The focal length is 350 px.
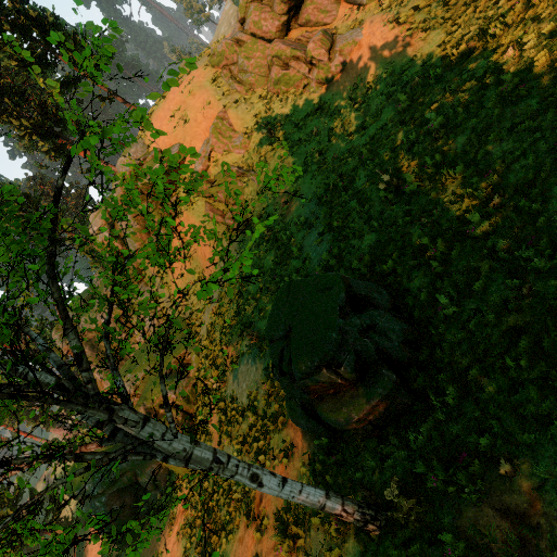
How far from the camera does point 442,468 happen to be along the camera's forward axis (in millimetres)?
6402

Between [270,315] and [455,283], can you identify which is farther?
[270,315]

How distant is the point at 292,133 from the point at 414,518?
14844 mm

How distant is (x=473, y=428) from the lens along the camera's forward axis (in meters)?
6.32

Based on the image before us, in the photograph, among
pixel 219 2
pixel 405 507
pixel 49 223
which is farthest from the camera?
pixel 219 2

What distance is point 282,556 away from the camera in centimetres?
920

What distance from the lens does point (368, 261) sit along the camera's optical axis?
33.3 ft

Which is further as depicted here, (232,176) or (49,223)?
(232,176)

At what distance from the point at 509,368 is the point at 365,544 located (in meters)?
4.32

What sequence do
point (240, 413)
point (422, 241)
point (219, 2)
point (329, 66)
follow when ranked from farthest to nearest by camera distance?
1. point (219, 2)
2. point (329, 66)
3. point (240, 413)
4. point (422, 241)

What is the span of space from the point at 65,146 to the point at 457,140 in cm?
3348

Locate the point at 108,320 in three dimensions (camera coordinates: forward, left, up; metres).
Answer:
(6.75, 3.27, -0.79)

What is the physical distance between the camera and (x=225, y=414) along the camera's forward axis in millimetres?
14020

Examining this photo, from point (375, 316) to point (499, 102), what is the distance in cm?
637

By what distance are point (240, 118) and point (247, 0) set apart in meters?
6.16

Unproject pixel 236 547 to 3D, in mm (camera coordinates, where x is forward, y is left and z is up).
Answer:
(11453, 1322, -8361)

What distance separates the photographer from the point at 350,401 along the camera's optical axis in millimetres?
7294

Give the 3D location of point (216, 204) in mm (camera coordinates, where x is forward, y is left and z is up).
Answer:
(18753, 3379, 4084)

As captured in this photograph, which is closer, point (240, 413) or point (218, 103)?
point (240, 413)

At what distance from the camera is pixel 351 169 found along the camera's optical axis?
13070 millimetres

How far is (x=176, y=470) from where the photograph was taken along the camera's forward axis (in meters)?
18.0

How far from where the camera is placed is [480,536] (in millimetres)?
5591

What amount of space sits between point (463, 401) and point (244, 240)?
12650 millimetres
